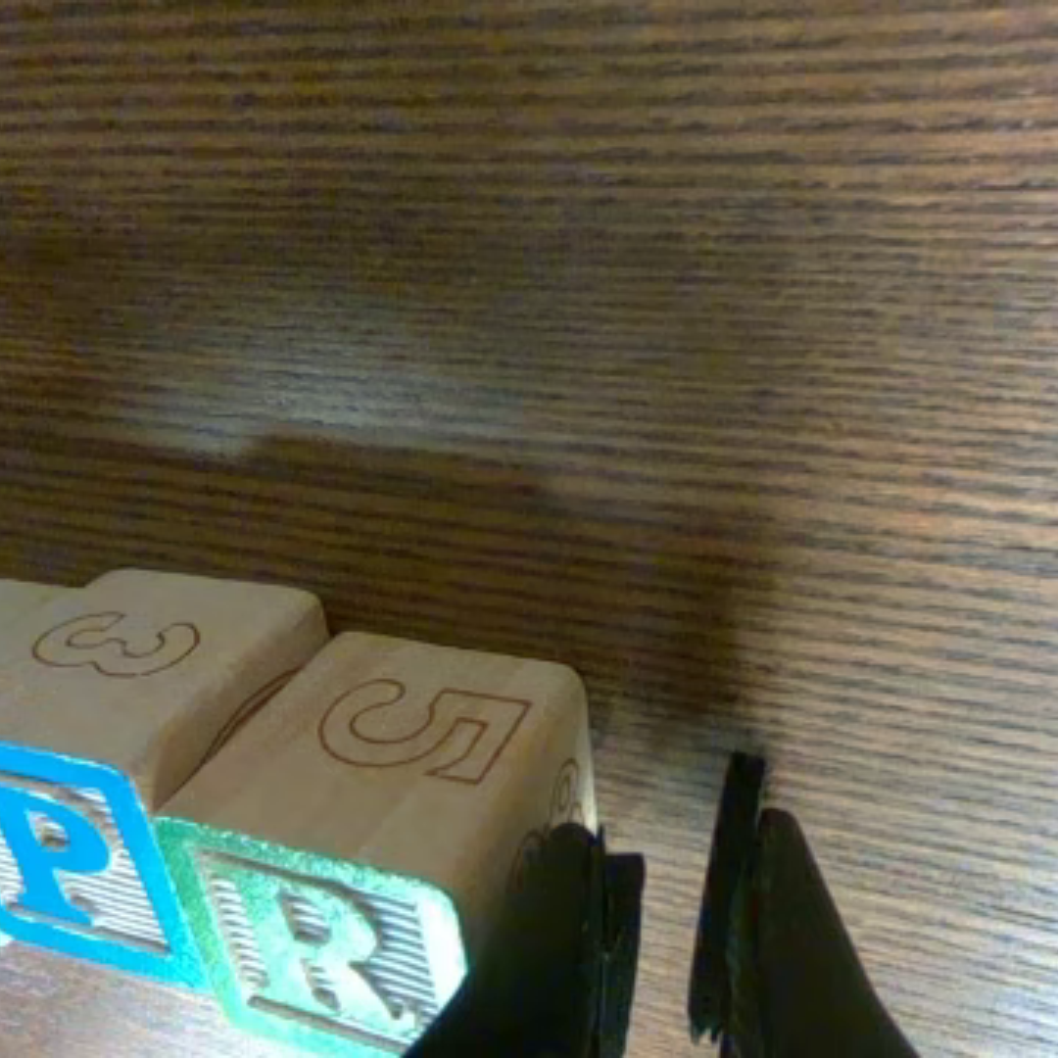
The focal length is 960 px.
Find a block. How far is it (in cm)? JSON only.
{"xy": [354, 827], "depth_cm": 8.1}
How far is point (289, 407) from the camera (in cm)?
9.7
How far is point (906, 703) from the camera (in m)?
0.09
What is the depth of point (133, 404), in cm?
10.4
